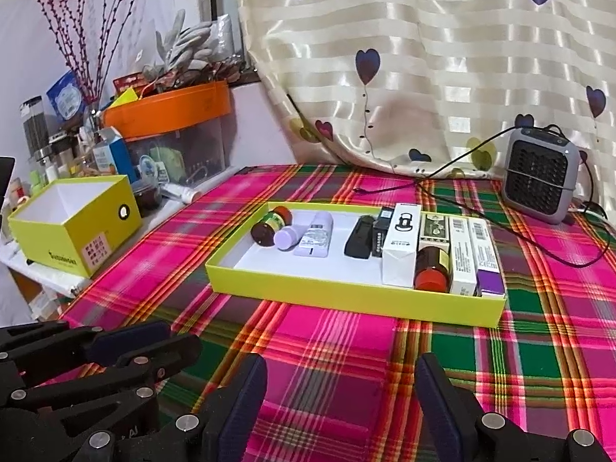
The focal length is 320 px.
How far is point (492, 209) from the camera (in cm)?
45.1
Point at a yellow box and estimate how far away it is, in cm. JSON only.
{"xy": [77, 220], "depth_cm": 31.0}
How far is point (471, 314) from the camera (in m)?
0.250
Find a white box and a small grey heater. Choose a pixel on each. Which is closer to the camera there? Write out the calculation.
White box: pixel (399, 250), depth ≈ 27.7 cm
Small grey heater: pixel (542, 162), depth ≈ 37.5 cm
Depths: 27.7 < 37.5
Closer: white box
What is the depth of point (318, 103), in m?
0.513
